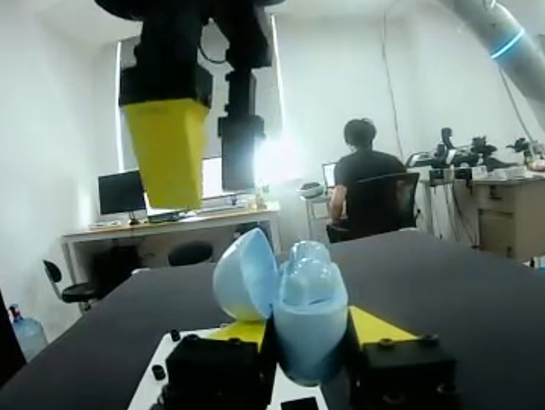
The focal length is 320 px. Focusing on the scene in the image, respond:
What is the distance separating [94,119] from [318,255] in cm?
321.5

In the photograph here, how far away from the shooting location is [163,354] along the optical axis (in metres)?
0.30

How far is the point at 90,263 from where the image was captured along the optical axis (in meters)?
2.34

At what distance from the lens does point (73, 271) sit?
6.894 ft

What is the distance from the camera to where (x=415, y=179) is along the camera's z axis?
5.105 ft

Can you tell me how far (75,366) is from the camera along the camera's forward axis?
0.28 metres

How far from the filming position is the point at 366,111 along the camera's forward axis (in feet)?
8.81

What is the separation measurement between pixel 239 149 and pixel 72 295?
6.598 feet

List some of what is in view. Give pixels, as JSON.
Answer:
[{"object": "case", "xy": [298, 301]}]

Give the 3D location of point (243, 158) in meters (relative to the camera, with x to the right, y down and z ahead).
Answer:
(-0.016, -0.025, 0.173)

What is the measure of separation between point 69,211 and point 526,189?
3141mm

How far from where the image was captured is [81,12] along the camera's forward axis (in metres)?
1.93

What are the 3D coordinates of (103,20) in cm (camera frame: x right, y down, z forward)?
(-152.3, -155.6, 216.1)

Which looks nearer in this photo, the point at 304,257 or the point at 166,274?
the point at 304,257

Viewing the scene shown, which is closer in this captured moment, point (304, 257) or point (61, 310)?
point (304, 257)

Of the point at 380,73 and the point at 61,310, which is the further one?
the point at 380,73

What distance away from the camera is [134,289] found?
578 millimetres

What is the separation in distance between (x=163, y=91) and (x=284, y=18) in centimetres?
307.2
